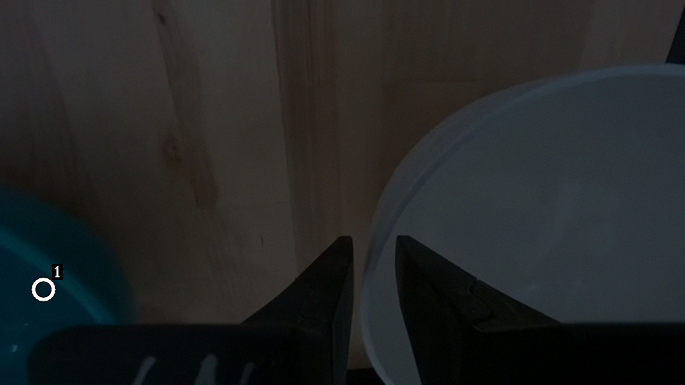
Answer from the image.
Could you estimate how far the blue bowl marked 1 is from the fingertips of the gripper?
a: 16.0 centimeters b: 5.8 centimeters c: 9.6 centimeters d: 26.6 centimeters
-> a
